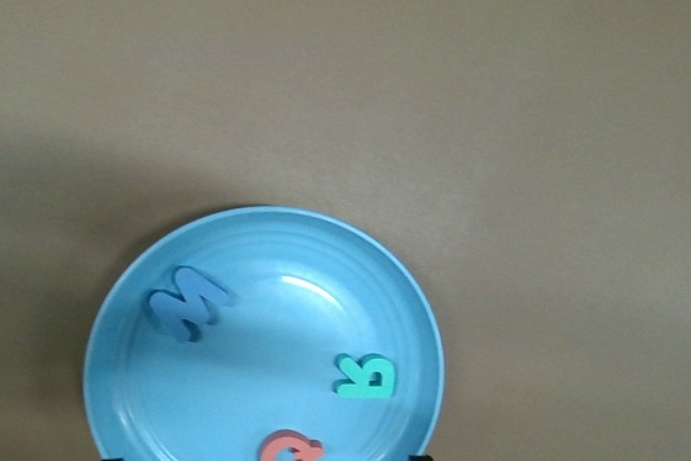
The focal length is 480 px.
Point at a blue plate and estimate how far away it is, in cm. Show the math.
Pixel: (260, 374)
Edge pixels: (84, 377), (444, 377)
Span in the image = 444 - 84 = 360 px
True span ≈ 19.6 cm
Depth = focal length · true span / span in the image = 480 · 19.6 / 360 = 26.1 cm
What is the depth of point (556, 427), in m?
0.32
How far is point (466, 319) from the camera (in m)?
0.29
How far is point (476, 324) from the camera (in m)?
0.30
